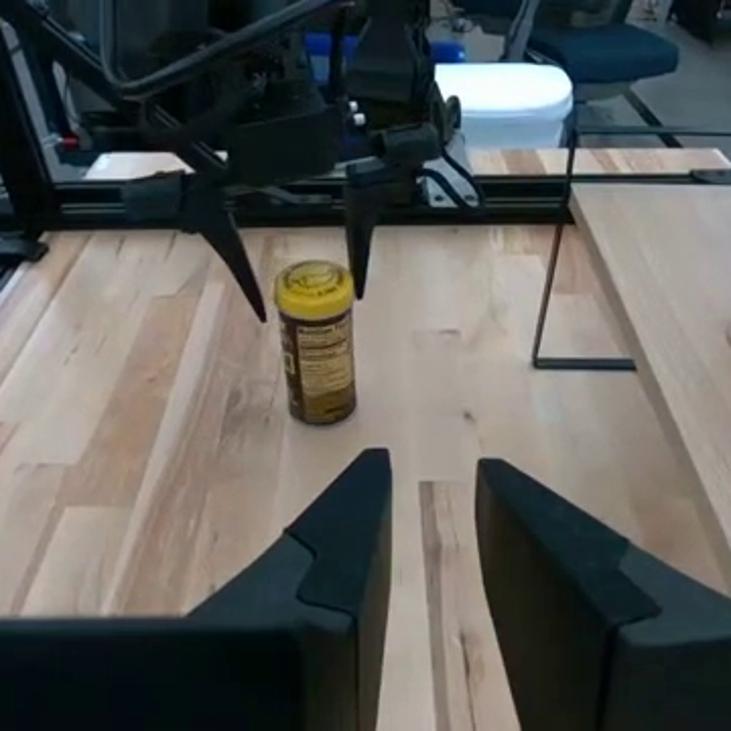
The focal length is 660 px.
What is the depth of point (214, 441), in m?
0.453
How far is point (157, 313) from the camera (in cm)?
56.2
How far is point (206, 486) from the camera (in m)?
0.424
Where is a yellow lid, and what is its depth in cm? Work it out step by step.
Pixel: (315, 283)
Opposite edges: (275, 290), (352, 290)
Apparent size = 352 − 275 = 77 px
Physical size ≈ 4.6 cm
Depth = focal length × physical size ÷ apparent size = 660 × 4.6 ÷ 77 = 39.4 cm
